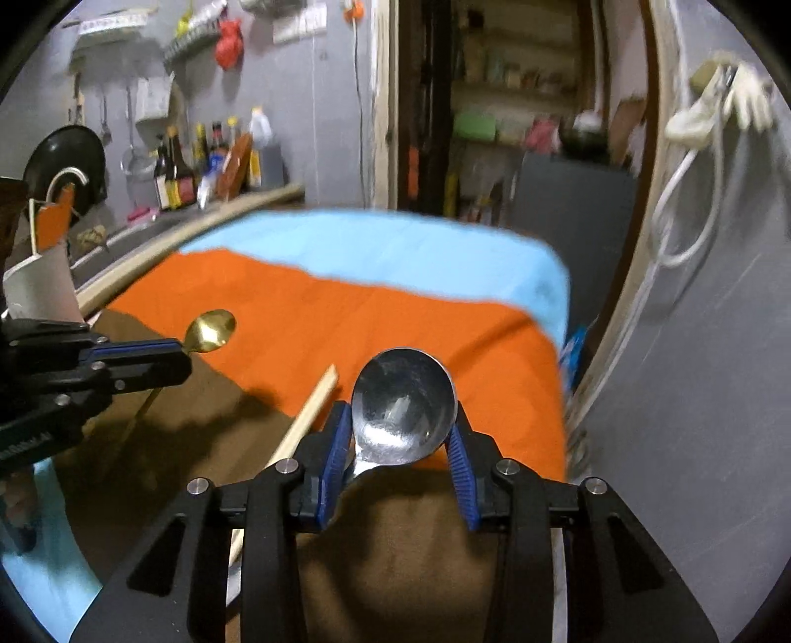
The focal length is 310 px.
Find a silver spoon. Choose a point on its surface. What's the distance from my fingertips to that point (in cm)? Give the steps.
Where the fingertips would meet: at (395, 414), depth ≈ 12.9 cm
Silver spoon: at (404, 406), depth ≈ 11.0 cm
Forward = object depth − fingertip depth = 11.0 − 12.9 = -1.9 cm
Right of the fingertips ≈ 0.3 cm
Down from the fingertips ≈ -0.9 cm
Straight-line distance = √(forward² + right² + down²) = √((-1.9)² + 0.3² + (-0.9)²) = 2.1 cm
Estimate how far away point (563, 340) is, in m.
0.275
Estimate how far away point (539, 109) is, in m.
1.332
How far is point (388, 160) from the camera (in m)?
0.679
